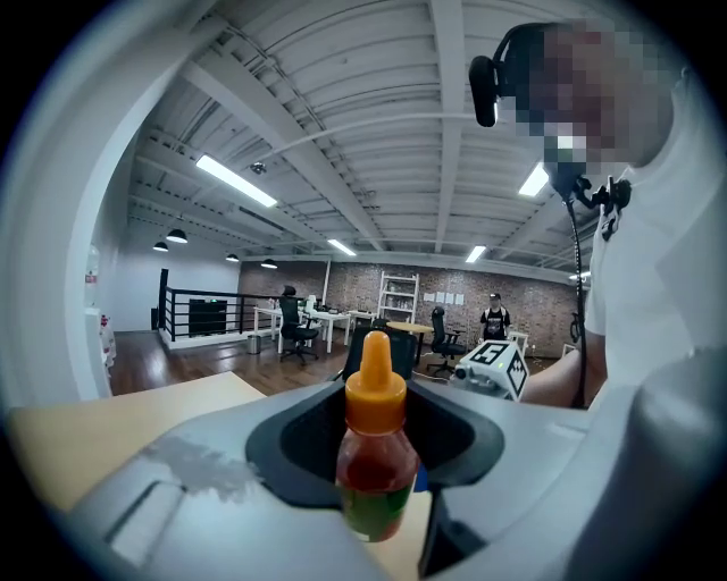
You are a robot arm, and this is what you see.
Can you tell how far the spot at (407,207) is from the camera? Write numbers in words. Ten feet.
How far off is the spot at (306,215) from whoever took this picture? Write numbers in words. Twelve feet.
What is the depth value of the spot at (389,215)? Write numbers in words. Eleven feet.
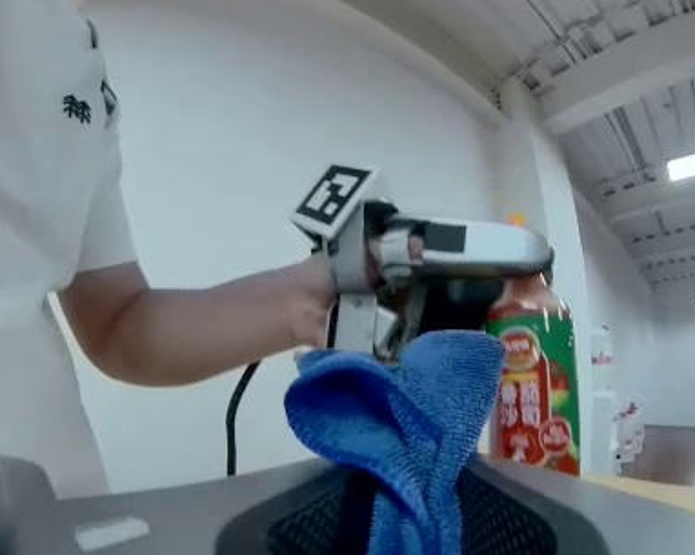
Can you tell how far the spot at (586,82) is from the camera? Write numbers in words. Four feet.
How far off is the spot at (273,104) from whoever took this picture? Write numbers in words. Three feet.
